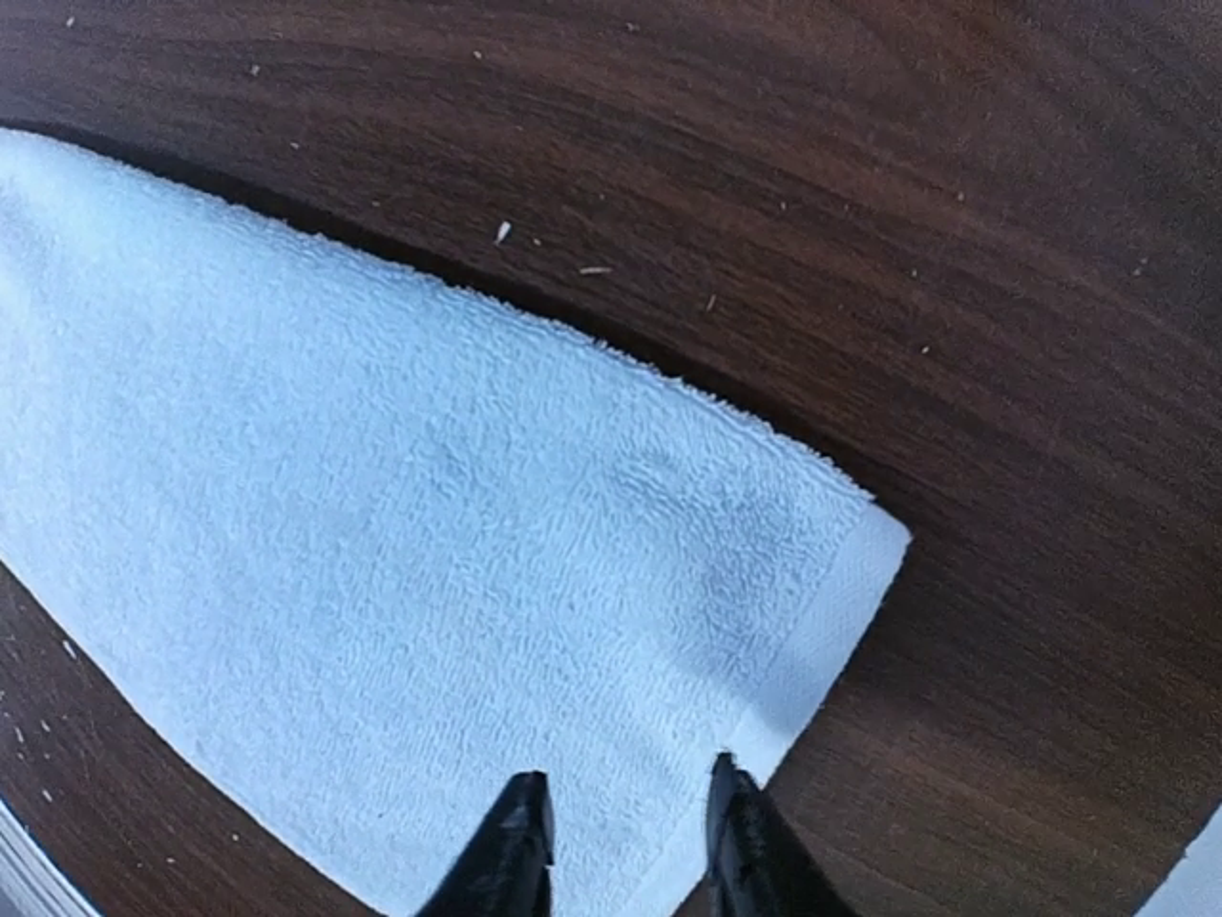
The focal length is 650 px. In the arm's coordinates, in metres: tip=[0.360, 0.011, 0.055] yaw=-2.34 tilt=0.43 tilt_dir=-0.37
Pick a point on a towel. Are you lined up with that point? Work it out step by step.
Towel: pixel (396, 545)
Spot straight below the gripper: (666, 696)
Gap right in the picture ~ -0.065 m
Gap up in the picture ~ 0.033 m
Picture right, in the arm's axes = (cos(yaw), sin(yaw)) = (cos(-2.34), sin(-2.34)) = (-0.696, -0.718)
Picture up, in the arm's axes = (-sin(yaw), cos(yaw)) = (0.718, -0.696)
Move = gap right * picture right + gap up * picture up = -0.065 * (-0.696, -0.718) + 0.033 * (0.718, -0.696) = (0.069, 0.024) m
Goal = tip + move = (0.360, 0.011) + (0.069, 0.024) = (0.429, 0.035) m
Length of the move = sqrt(0.069**2 + 0.024**2) = 0.073 m
Lined up (within 0.02 m)? 0.073 >= 0.02, so no
